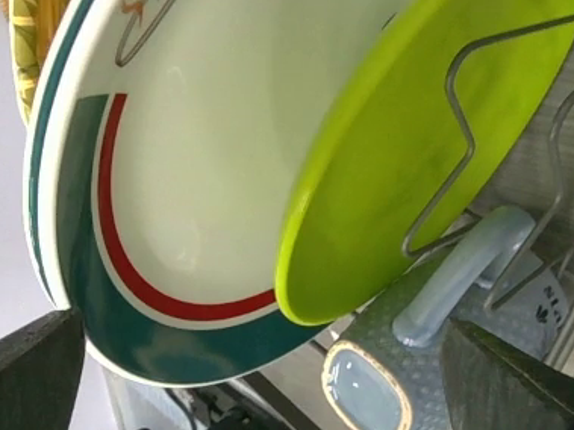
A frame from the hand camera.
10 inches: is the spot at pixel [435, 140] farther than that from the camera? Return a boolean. False
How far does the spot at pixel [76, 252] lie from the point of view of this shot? It's 6.7 inches away.
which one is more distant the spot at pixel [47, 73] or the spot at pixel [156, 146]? The farther one is the spot at pixel [156, 146].
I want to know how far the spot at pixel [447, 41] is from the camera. It's roughly 6.9 inches from the lens.
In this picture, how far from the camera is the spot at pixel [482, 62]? Around 8.1 inches.
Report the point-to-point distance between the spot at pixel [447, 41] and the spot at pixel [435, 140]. It comes to 1.6 inches.
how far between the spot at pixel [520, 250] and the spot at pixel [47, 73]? The distance is about 7.1 inches.
